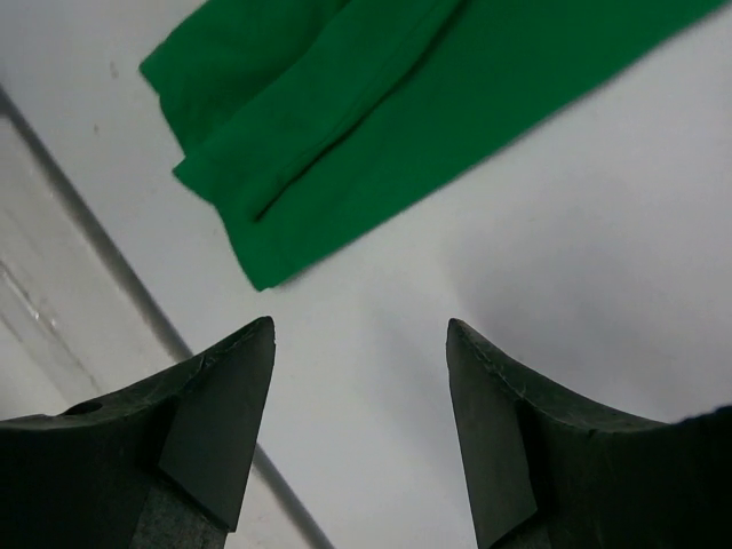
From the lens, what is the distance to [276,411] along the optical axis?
308mm

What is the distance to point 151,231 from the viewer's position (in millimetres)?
296

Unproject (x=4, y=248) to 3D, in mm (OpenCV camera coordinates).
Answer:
(-281, -18, 336)

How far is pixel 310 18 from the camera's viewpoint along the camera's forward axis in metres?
0.213

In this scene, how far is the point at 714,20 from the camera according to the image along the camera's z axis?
176 mm

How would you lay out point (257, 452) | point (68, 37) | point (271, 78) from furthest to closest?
point (257, 452), point (68, 37), point (271, 78)

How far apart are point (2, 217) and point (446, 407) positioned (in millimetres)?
342

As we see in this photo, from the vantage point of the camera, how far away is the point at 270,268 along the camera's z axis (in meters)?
0.263

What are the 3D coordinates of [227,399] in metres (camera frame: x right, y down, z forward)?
(-0.033, 0.029, 0.101)

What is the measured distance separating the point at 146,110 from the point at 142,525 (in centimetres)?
26.3

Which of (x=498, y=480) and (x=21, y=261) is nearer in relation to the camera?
(x=498, y=480)

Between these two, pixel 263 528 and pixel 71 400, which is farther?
pixel 71 400

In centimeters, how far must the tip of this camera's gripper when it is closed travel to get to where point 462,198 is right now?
10.7

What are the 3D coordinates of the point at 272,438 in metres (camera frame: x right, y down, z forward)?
(-0.072, 0.118, 0.316)

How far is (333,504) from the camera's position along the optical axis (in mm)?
317

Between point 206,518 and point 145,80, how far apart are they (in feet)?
0.852

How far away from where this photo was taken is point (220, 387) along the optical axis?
0.317 ft

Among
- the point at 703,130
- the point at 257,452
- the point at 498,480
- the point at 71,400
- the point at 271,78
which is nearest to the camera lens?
the point at 498,480

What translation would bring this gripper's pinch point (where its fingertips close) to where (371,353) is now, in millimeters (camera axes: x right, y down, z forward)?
(3, 31, 121)

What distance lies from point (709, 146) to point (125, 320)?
360 mm

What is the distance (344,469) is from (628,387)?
18.4 centimetres

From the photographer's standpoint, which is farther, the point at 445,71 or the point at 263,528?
the point at 263,528

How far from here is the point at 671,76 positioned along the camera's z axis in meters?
0.185

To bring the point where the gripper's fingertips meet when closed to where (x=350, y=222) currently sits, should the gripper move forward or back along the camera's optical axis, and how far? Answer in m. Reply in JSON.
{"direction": "forward", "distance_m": 0.096}

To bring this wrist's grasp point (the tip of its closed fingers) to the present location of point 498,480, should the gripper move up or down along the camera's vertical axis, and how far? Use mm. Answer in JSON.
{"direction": "down", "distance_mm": 21}

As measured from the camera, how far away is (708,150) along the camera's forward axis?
7.43 inches

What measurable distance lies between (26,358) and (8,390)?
5.6cm
